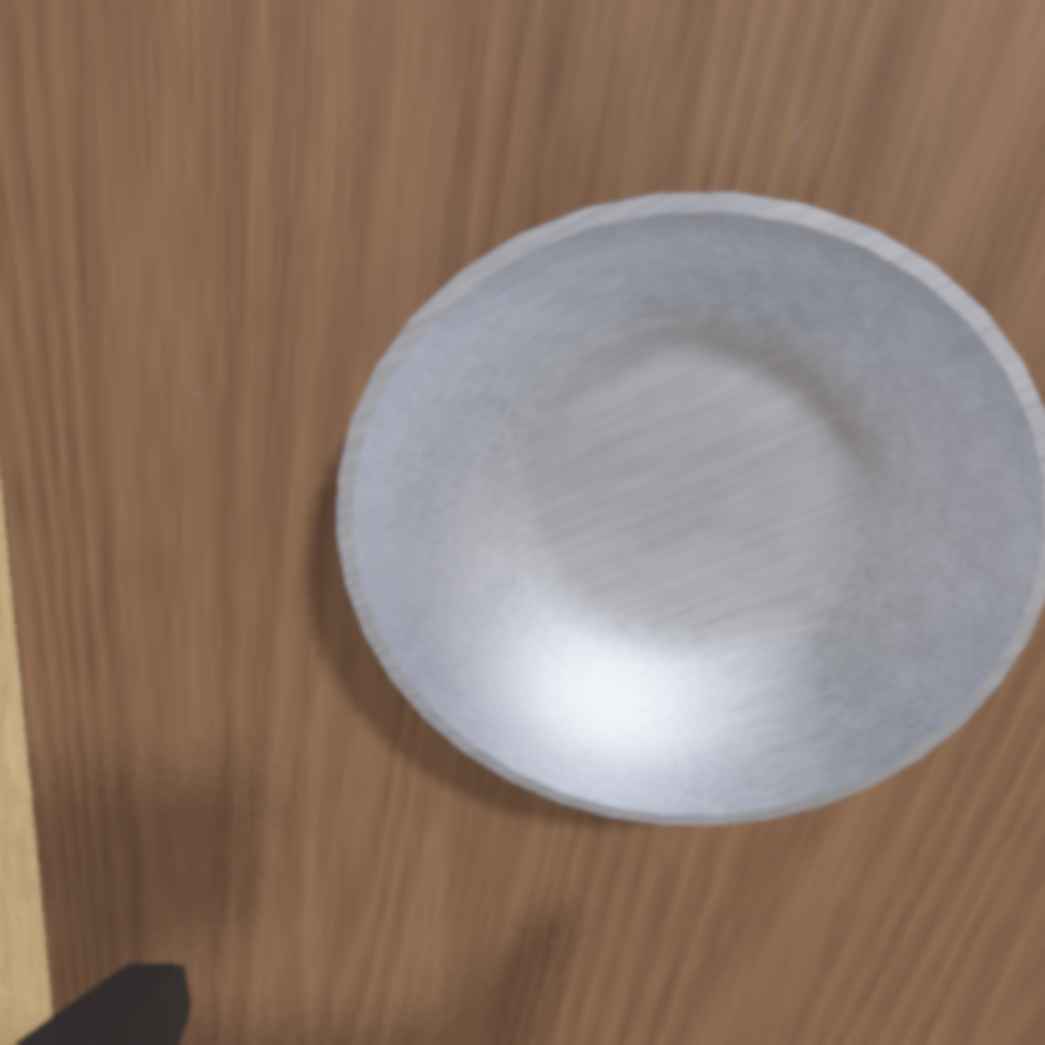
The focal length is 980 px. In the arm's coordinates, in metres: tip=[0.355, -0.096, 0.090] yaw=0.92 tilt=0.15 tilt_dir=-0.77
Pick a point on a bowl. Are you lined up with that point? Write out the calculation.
Bowl: pixel (698, 508)
Going straight down, the gripper lands at: (656, 505)
Error right in the picture ≈ 0.009 m
Error up in the picture ≈ -0.001 m
Picture right, in the arm's axes = (cos(yaw), sin(yaw)) = (cos(0.92), sin(0.92)) = (0.606, 0.796)
Picture up, in the arm's axes = (-sin(yaw), cos(yaw)) = (-0.796, 0.606)
Move = error right × picture right + error up × picture up = 0.009 × (0.606, 0.796) + (-0.001) × (-0.796, 0.606) = (0.006, 0.007) m
New position = tip + move = (0.355, -0.096) + (0.006, 0.007) = (0.361, -0.089) m
Length of the move = √(0.006² + 0.007²) = 0.009 m
Lined up (within 0.02 m)? 0.009 < 0.02, so yes
